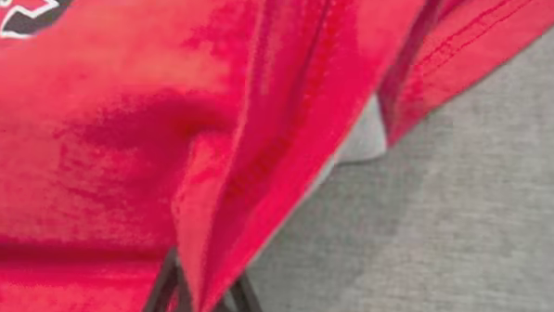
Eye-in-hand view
1. Assess if the surface at (x=379, y=148) is at a larger distance from the camera than the surface at (x=300, y=107). Yes or no?
yes
2. which one closer to camera, the surface at (x=285, y=45) or the surface at (x=463, y=188)?
the surface at (x=285, y=45)
3. The surface at (x=391, y=282) is how far from the camera?
10.6cm
4. Camera-to-surface at (x=64, y=274) range?
11.1cm
5. Report the depth value at the surface at (x=294, y=104).
9.6cm
6. Any idea how far the surface at (x=285, y=45) is from the surface at (x=64, y=274)?
7.9cm
